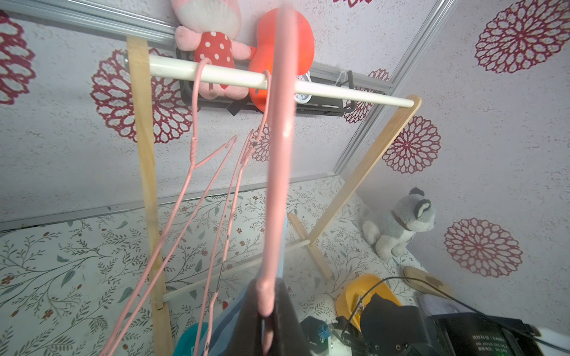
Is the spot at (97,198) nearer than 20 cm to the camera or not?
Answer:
no
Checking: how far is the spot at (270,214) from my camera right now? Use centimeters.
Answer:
6.5 cm
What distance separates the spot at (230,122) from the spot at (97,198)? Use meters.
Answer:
0.382 m
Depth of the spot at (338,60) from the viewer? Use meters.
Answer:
0.590 m
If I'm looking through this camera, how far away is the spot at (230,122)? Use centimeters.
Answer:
55.8 cm
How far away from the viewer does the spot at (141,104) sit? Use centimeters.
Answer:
14.6 cm
